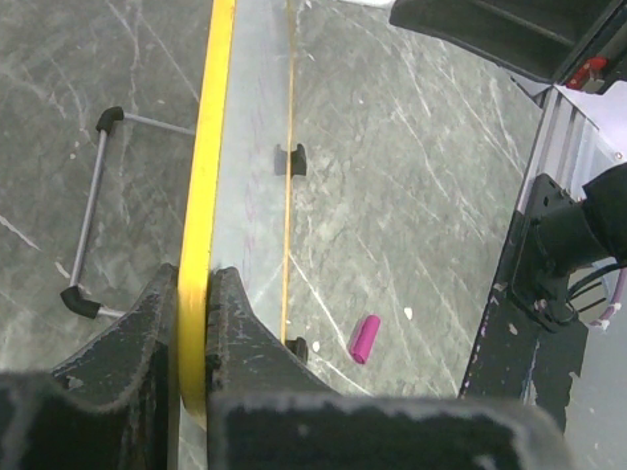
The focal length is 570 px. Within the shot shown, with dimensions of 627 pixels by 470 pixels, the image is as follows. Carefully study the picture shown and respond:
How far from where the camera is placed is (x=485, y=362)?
0.540m

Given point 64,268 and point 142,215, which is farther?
point 142,215

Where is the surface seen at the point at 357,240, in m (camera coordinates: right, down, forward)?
(0.035, 0.004, 0.507)

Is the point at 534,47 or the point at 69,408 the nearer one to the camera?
the point at 69,408

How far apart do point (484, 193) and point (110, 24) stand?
422 millimetres

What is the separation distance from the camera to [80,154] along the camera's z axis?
1.240ft

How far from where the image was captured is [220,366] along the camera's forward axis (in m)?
0.084

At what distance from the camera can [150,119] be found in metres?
0.423

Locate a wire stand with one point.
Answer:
[88,223]

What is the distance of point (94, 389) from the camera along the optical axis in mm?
71

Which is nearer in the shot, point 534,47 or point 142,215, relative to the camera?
point 534,47

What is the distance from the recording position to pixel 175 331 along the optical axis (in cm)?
9.6

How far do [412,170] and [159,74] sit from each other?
27.2 centimetres

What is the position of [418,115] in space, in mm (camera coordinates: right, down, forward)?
(109, -129, 634)

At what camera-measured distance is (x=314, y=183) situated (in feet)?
1.654

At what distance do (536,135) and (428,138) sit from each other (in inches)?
8.16

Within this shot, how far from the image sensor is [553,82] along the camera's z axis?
0.278 m

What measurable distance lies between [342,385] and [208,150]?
1.103 ft
